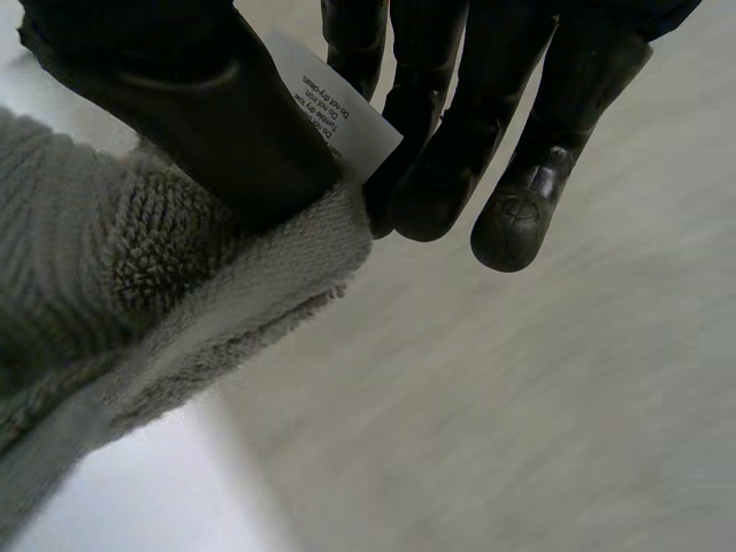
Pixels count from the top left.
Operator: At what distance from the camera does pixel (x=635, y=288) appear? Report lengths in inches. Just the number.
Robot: 20.8
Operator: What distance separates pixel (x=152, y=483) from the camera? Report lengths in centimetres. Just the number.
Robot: 45.4
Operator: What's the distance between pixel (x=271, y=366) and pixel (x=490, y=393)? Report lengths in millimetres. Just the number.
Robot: 278
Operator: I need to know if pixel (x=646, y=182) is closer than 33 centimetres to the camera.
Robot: nope
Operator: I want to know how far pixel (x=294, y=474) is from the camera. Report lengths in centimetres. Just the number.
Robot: 56.4
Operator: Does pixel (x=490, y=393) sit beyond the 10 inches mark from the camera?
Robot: yep
